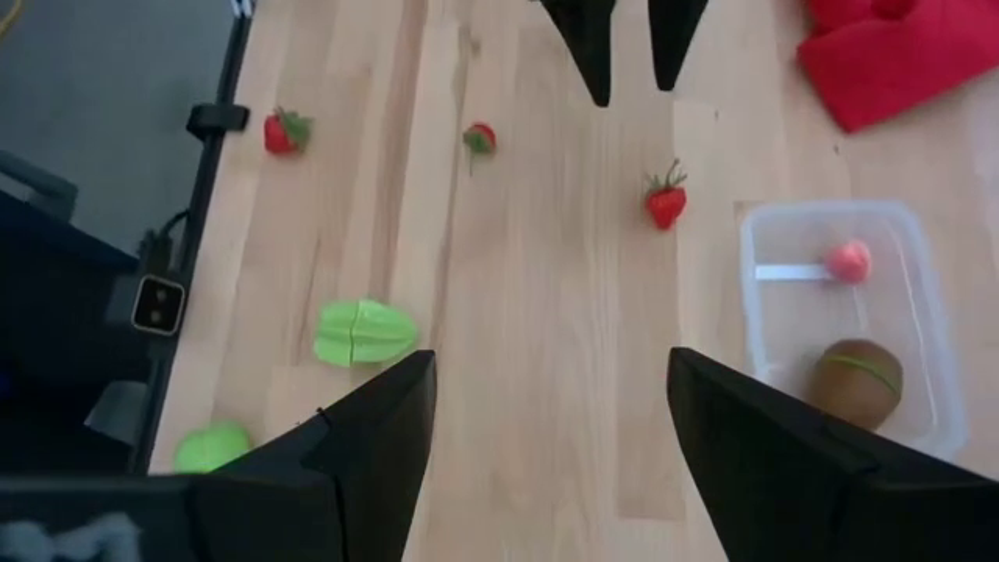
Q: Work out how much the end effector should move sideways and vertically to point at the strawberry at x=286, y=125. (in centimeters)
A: left by 20.0 cm, up by 3.1 cm
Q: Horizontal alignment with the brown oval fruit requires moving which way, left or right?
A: right
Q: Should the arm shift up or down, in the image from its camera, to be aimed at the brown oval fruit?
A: down
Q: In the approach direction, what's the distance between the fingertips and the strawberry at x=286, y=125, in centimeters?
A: 37.2 cm
